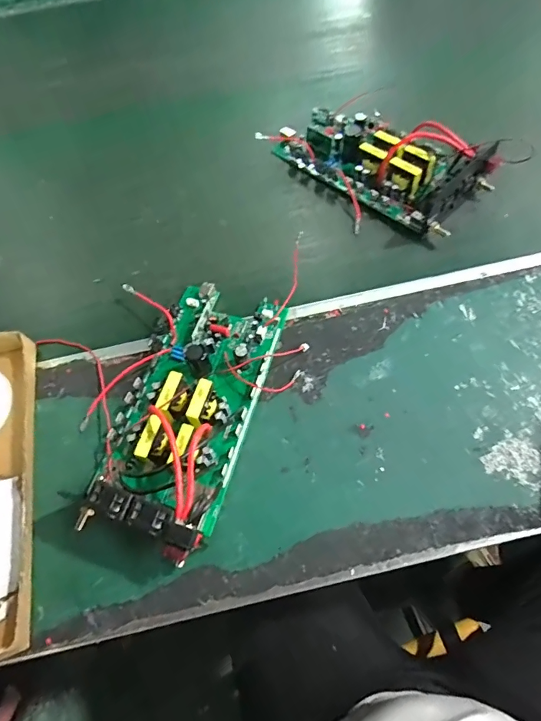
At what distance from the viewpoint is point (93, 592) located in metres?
0.390

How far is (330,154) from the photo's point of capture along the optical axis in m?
0.608

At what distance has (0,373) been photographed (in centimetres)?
46.8

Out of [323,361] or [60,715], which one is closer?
[323,361]

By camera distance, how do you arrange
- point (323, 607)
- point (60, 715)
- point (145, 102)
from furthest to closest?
point (60, 715), point (145, 102), point (323, 607)

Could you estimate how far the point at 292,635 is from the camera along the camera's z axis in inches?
21.01

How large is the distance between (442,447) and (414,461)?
1.29 inches

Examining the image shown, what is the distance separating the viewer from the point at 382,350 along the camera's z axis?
0.469 m

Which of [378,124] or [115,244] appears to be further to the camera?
[115,244]

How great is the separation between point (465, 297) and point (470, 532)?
25.4cm

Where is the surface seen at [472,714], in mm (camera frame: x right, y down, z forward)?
(183, 321, 385)

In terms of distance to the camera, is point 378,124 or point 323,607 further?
point 378,124

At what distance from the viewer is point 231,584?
0.385 m

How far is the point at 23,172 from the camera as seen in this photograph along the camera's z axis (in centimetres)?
85.6

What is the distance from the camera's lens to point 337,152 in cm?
60.5

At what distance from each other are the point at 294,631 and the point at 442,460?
304 mm

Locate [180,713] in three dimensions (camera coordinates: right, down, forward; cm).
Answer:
(-19.9, 77.9, 93.4)

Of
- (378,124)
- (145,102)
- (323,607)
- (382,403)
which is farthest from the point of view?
(145,102)

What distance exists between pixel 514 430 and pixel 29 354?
0.516 meters

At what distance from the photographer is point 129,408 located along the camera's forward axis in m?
0.450

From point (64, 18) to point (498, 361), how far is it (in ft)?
2.755

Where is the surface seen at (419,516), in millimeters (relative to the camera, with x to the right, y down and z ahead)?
(141, 147, 399)

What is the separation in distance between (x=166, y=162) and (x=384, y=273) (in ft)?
1.568
